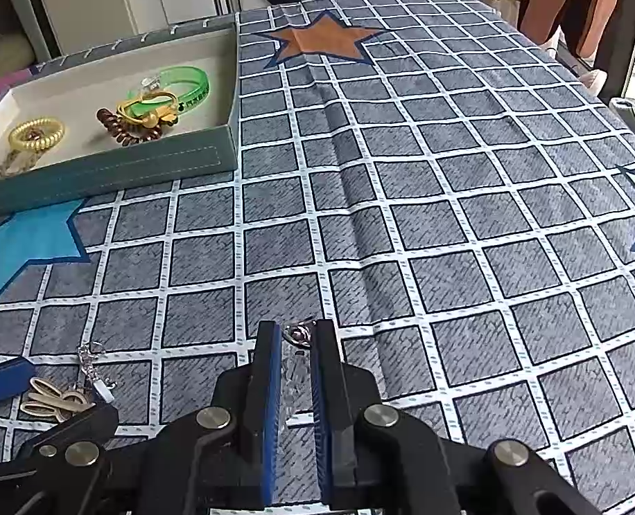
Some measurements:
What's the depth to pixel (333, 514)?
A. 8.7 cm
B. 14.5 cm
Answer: B
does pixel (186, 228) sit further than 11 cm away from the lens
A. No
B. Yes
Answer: B
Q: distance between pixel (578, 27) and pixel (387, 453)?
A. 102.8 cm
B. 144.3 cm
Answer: A
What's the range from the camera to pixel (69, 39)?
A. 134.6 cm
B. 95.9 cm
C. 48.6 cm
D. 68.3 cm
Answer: B
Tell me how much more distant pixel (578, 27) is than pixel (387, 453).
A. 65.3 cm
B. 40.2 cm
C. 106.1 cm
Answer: A
